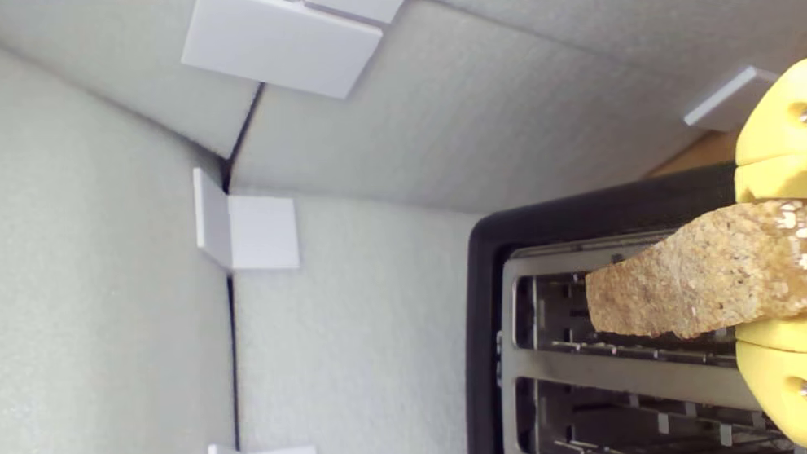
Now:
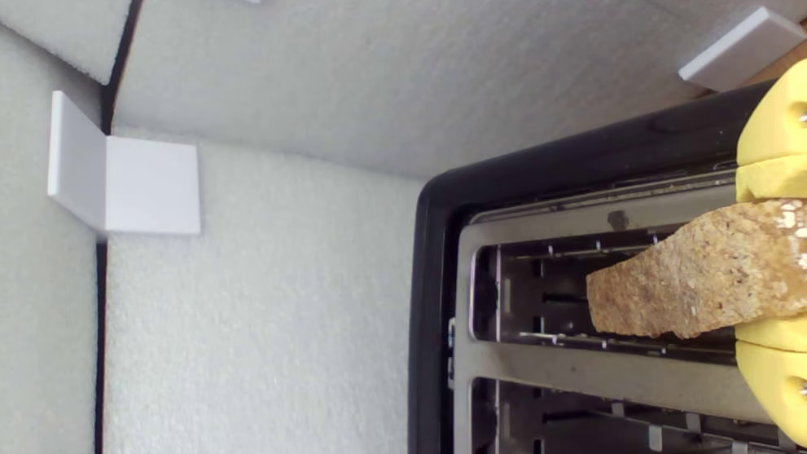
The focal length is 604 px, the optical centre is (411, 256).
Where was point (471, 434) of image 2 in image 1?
[516, 422]
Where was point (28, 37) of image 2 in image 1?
[175, 129]
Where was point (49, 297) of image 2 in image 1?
[202, 322]
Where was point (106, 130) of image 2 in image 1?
[226, 191]
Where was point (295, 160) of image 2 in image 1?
[366, 203]
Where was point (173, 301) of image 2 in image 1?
[282, 321]
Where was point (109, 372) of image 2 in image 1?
[241, 376]
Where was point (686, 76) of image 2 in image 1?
[690, 121]
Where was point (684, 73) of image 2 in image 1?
[688, 119]
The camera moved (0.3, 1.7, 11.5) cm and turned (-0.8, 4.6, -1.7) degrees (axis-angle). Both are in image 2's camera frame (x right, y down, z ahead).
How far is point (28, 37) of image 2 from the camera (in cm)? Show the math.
In image 1: (175, 129)
Lens distortion: small
Without the rotation = (175, 129) rotated by (0.8, -4.6, 1.7) degrees = (121, 108)
Shift in x = 121 - 28 = 93 px
Pixels from centre = 121 - 411 = -290 px
Depth = (focal length · move right - pixels from centre · move ahead) / shift = (604 · 0.3 - (-290) · 11.5) / 93 = (181.2 - (-3335)) / 93 = 3516.2 / 93 = 37.8 cm
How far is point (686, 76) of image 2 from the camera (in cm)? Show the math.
In image 1: (690, 121)
Lens distortion: small
Without the rotation = (690, 121) rotated by (0.8, -4.6, 1.7) degrees = (638, 124)
Shift in x = 638 - 686 = -48 px
Pixels from centre = 638 - 411 = 227 px
Depth = (focal length · move right - pixels from centre · move ahead) / shift = (604 · 0.3 - 227 · 11.5) / (-48) = (181.2 - 2610.5) / (-48) = -2429.3 / (-48) = 50.6 cm
